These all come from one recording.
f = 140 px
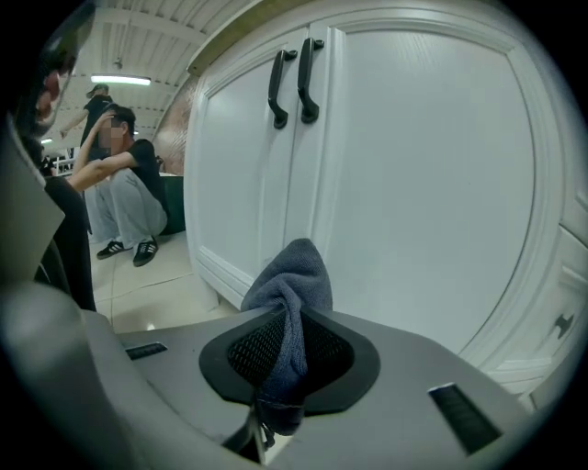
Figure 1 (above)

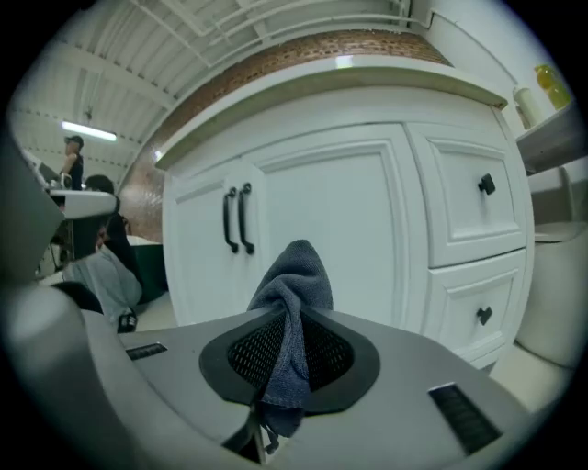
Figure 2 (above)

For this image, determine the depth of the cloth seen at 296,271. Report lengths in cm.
about 11.9 centimetres
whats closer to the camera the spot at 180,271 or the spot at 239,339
the spot at 239,339
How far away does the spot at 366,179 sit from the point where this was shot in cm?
about 17.7 centimetres
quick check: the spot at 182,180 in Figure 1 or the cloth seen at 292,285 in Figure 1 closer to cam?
the cloth seen at 292,285 in Figure 1
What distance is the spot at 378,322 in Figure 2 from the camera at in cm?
about 16.9 centimetres
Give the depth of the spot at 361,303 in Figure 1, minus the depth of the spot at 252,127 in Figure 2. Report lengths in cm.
-11.1 centimetres
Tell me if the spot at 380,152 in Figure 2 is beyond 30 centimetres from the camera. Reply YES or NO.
NO
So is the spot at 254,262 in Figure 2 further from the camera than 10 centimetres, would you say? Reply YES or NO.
YES
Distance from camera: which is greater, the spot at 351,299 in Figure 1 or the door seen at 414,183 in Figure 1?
the spot at 351,299 in Figure 1
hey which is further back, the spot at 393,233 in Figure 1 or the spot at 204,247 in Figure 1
the spot at 204,247 in Figure 1
